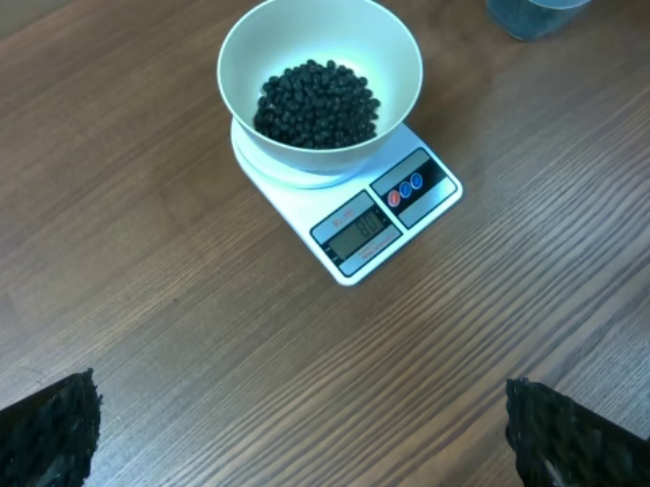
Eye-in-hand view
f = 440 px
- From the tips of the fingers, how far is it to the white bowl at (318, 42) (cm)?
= 39.2
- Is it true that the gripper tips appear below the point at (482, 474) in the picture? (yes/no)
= No.
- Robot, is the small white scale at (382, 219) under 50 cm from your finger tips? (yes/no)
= Yes.
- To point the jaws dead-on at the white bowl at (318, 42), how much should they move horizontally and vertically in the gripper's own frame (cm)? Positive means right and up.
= (0.6, 6.2)
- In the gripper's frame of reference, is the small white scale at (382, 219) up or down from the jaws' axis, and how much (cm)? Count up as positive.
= -8.3
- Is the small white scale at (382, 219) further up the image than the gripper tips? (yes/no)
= Yes.
